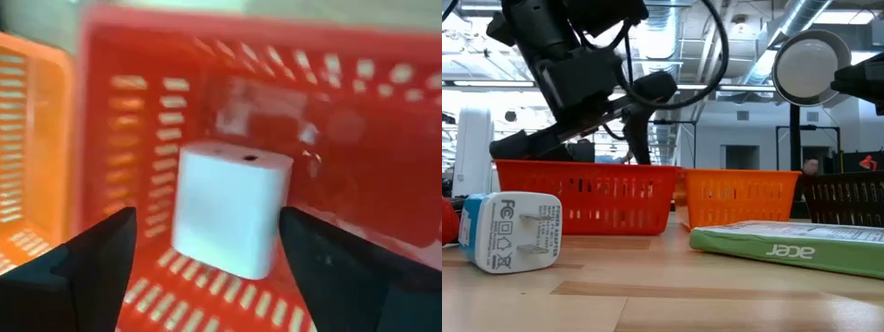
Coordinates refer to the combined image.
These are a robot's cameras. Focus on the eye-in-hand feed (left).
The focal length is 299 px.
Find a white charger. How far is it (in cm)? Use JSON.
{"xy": [232, 207], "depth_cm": 10.2}
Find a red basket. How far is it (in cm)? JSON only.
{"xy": [366, 121], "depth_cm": 10.7}
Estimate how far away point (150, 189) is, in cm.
13.5
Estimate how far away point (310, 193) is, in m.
0.12
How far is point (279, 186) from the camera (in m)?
0.10
